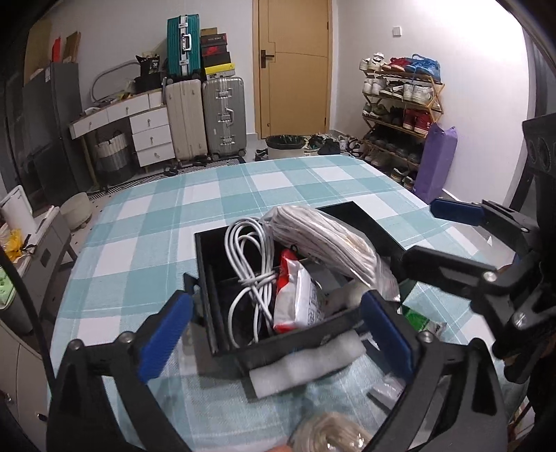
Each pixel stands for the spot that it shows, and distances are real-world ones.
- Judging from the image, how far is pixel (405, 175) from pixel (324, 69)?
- 1.62m
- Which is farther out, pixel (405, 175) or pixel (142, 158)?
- pixel (142, 158)
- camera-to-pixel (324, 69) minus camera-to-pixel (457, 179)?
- 0.84m
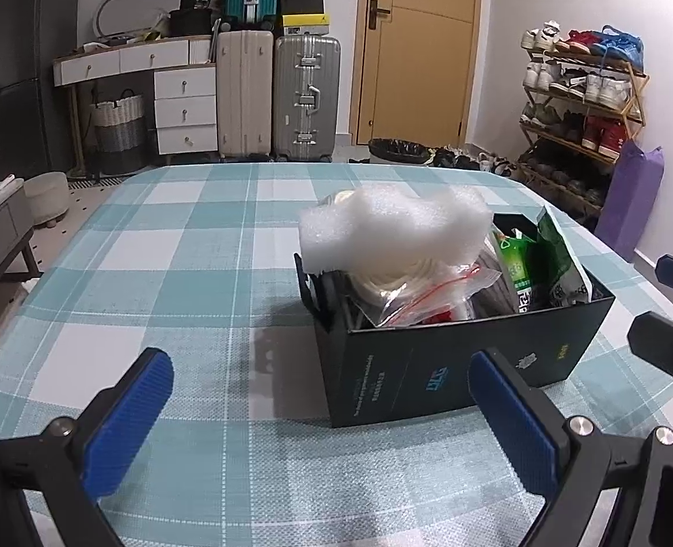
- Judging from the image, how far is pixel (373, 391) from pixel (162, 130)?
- 1.95m
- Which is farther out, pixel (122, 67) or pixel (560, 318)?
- pixel (122, 67)
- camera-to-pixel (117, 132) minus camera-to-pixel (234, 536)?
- 1.42m
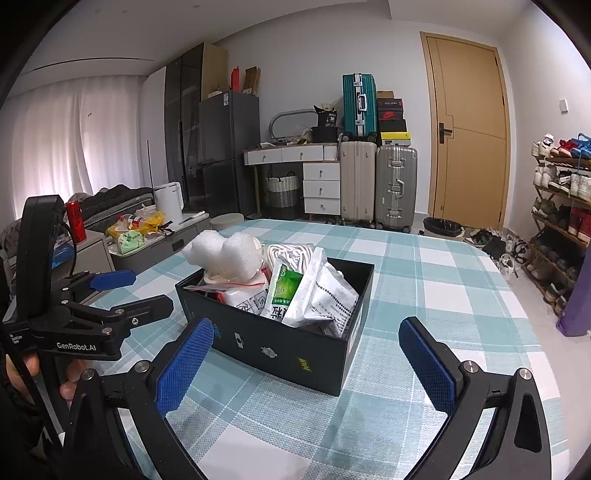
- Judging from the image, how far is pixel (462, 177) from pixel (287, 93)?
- 2.07m
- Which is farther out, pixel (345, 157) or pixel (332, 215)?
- pixel (332, 215)
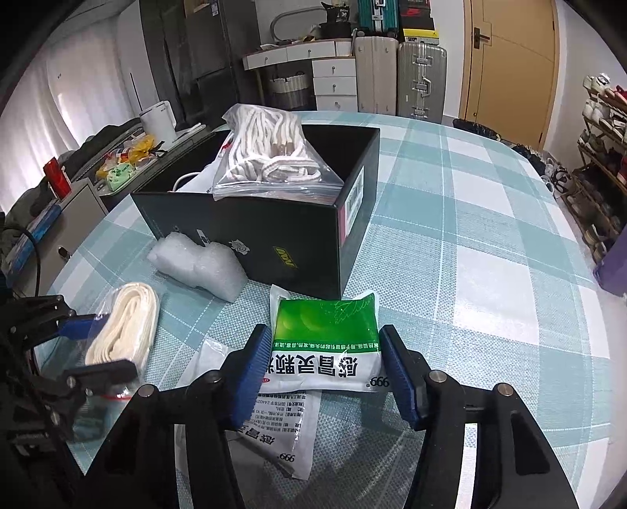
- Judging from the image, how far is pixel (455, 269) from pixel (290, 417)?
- 0.15m
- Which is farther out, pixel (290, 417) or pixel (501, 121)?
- pixel (501, 121)
